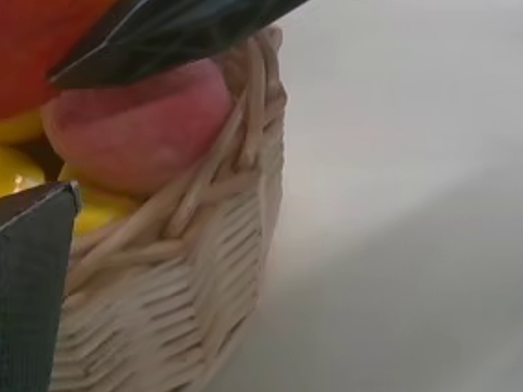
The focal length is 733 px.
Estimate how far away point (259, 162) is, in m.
0.19
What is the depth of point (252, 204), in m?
0.20
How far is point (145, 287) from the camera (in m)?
0.19
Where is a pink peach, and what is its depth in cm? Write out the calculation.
Location: (150, 121)
Opposite edges: (59, 154), (229, 116)
Size in the image = √((229 − 59)² + (154 − 116)²) = 174 px
True size ≈ 5.1 cm
Distance from the camera = focal length × true size ÷ size in the image = 733 × 5.1 ÷ 174 = 21.5 cm
